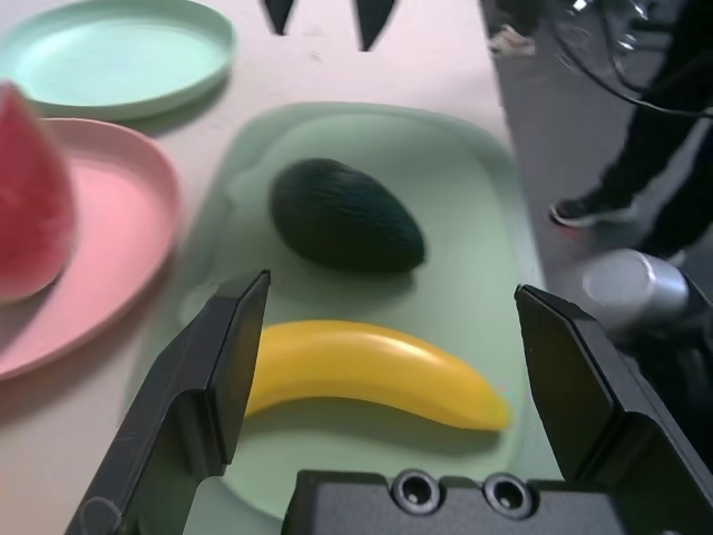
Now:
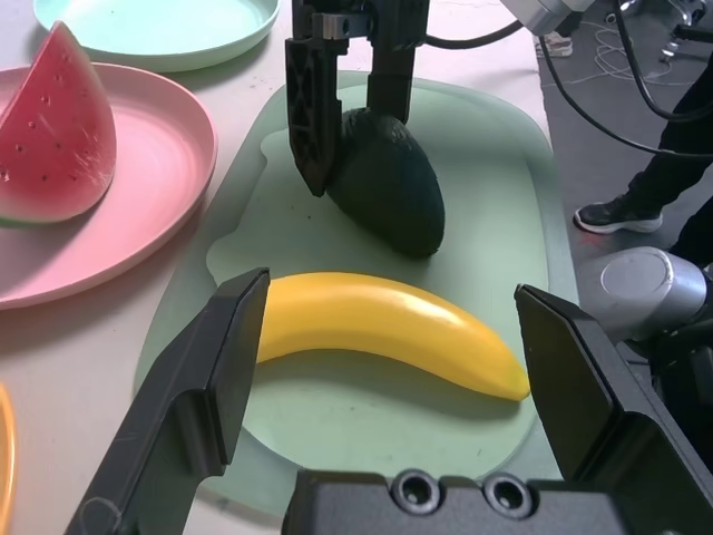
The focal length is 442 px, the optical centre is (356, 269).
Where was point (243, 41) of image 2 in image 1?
[203, 81]
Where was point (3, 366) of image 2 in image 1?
out of view
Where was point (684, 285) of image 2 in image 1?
[665, 286]
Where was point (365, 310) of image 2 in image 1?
[341, 358]
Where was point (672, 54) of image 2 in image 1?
[631, 47]
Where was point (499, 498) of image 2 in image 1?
on the gripper
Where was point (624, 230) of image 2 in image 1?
[601, 222]
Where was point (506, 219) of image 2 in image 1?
[478, 241]
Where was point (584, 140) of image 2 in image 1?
[554, 137]
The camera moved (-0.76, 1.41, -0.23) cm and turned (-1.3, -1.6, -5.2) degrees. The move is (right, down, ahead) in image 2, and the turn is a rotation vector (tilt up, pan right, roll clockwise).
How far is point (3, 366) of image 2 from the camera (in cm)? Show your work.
Match in image 1: out of view, so can't triangulate
Depth: about 19.2 cm
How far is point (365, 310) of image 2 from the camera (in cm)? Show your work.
Match in image 1: (341, 358)
Lens distortion: small
Without the rotation = (341, 358) rotated by (1.3, 1.6, 5.2) degrees = (346, 346)
Disparity in y = 346 - 310 = 36 px
Pixels from centre = 346 - 269 = 77 px
Depth = (focal length * move down - pixels from centre * move ahead) / disparity = (442 * 1.41 - 77 * (-0.23)) / 36 = (623.22 - (-17.71)) / 36 = 640.93 / 36 = 17.8 cm
